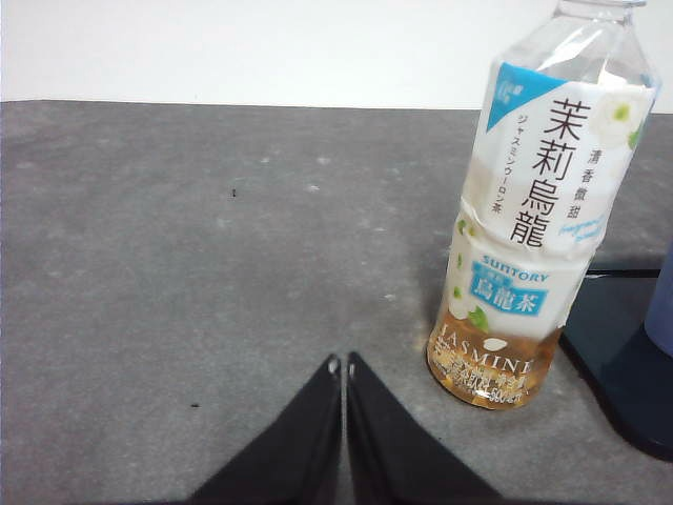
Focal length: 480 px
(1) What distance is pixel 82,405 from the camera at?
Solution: The distance from the camera to pixel 82,405 is 0.245 meters.
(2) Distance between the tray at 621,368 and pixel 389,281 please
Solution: Between the tray at 621,368 and pixel 389,281, the distance is 0.155 meters.
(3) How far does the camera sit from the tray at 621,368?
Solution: The tray at 621,368 lies at roughly 0.284 meters from the camera.
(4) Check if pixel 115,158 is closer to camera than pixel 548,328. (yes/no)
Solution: No.
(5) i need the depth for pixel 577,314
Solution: Looking through the camera, pixel 577,314 is about 0.325 meters away.
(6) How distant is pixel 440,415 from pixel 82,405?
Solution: The real-world distance between pixel 82,405 and pixel 440,415 is approximately 0.185 meters.
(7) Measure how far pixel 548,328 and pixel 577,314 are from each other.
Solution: The estimated distance from pixel 577,314 to pixel 548,328 is 0.114 meters.
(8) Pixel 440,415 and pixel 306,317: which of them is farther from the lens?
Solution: Checking pixel 440,415 against pixel 306,317, the farther from the camera turns out to be pixel 306,317.
